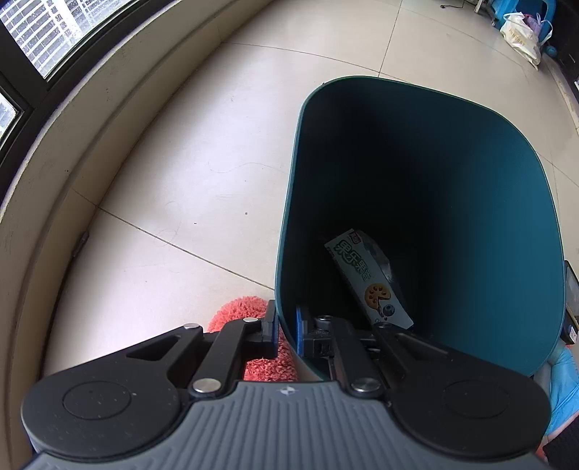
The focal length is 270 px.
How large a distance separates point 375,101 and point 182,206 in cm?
33.1

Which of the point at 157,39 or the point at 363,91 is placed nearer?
the point at 363,91

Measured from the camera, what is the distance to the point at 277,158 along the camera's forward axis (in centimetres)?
42.9

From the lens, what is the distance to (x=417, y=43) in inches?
23.14

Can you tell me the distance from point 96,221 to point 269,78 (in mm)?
448

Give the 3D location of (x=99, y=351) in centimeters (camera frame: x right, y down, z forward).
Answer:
(-29.1, 17.5, 33.1)

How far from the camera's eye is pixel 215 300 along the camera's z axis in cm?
35.7

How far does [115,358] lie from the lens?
0.06 meters

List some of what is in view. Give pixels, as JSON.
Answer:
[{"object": "white bag", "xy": [521, 36]}, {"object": "printed snack box", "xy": [369, 278]}, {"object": "coral shaggy mat", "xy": [261, 365]}, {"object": "raised window ledge", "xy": [91, 145]}, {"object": "dark teal trash bin", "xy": [300, 152]}]

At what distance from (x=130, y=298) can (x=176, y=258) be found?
9.9 centimetres

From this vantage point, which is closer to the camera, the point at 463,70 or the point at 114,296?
the point at 114,296

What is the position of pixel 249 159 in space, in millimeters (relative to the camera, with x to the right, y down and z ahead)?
(-54, -133, 430)

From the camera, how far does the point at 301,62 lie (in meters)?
0.53

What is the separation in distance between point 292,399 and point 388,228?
0.30 m

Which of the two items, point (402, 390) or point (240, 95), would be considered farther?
point (240, 95)

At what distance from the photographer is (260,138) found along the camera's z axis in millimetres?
445

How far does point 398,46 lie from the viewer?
571 millimetres

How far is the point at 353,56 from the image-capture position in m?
0.54
